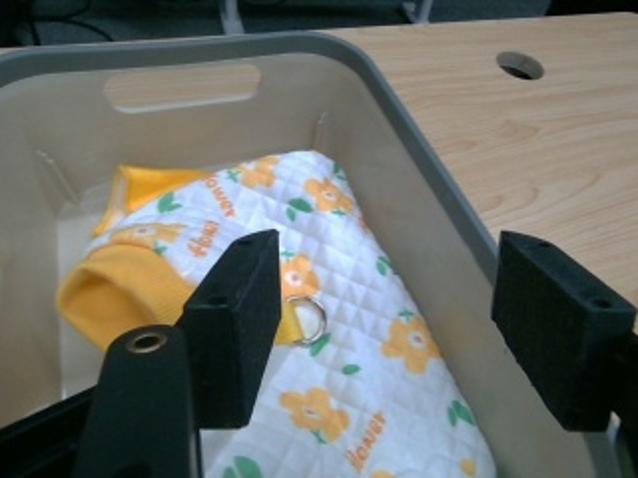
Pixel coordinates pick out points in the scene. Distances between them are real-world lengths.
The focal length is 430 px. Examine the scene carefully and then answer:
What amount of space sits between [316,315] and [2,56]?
7.20 inches

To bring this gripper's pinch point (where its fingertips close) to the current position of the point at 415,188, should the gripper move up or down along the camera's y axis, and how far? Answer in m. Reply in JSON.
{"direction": "up", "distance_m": 0.032}

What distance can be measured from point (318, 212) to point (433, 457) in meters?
0.128

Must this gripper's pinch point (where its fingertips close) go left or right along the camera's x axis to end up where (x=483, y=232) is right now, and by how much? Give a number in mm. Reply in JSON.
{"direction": "right", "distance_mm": 50}

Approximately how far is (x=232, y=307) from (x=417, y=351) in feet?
0.499

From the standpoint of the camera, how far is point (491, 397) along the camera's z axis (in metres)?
0.183

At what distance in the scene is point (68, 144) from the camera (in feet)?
0.787

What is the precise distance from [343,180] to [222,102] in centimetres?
8.5

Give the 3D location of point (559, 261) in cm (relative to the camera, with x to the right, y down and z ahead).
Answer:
(4.7, 0.5, 8.2)

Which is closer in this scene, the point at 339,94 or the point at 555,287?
the point at 555,287

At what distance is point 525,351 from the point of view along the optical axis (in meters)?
0.087

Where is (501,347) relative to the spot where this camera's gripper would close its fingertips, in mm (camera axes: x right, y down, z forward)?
(57, 37, 59)

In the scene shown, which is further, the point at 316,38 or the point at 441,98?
the point at 441,98

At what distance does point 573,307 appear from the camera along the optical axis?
0.070 meters

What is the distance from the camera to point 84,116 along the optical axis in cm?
23.3

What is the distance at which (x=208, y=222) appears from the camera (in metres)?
0.215

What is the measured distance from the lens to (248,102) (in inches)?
10.42

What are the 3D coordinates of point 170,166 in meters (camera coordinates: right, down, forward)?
(-0.092, -0.045, 0.275)

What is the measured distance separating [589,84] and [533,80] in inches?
2.42

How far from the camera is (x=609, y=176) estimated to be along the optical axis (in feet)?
1.100

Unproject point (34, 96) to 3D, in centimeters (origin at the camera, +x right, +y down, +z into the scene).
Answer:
(-13.5, -6.8, 21.4)

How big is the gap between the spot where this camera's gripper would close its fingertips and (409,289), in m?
0.124

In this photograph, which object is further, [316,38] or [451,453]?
[316,38]

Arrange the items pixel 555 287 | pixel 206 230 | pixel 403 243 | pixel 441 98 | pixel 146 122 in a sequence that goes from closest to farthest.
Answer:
1. pixel 555 287
2. pixel 206 230
3. pixel 403 243
4. pixel 146 122
5. pixel 441 98

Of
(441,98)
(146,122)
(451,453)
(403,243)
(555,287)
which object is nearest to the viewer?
(555,287)

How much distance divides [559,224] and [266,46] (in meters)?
0.231

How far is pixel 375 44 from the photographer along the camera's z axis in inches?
16.17
